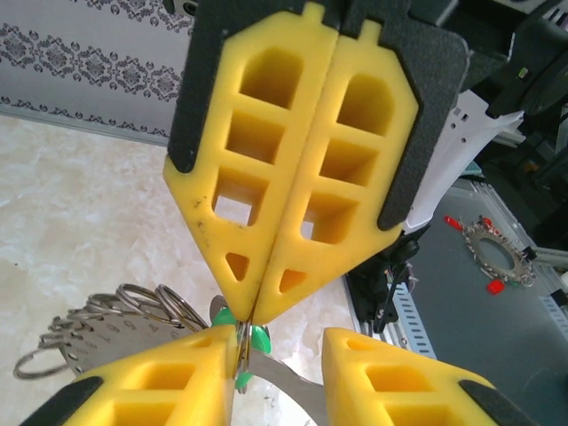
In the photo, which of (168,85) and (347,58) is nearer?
(347,58)

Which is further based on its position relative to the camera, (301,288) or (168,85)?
(168,85)

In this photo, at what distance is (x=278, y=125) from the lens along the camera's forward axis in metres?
0.068

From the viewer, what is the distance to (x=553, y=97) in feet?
0.979

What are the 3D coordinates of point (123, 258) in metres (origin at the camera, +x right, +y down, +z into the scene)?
(-0.204, 0.057, 0.461)

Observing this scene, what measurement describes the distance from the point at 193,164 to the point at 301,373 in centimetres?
42.8

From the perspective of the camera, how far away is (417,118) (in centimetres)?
7.0

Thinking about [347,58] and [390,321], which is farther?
[390,321]

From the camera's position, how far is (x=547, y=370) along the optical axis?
1.918 ft

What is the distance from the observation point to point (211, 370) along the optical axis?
6.7 centimetres

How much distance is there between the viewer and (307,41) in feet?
0.212

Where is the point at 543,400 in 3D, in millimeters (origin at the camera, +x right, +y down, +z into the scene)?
(414, 288, 539)

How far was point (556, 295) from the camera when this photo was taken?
0.730 metres

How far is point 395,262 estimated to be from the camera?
0.515 m

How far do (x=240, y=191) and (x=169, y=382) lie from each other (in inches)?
1.72

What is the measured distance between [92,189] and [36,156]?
0.102 meters

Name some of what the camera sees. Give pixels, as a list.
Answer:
- silvery strip (288, 383)
- key (259, 335)

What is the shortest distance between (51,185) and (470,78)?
0.551 m
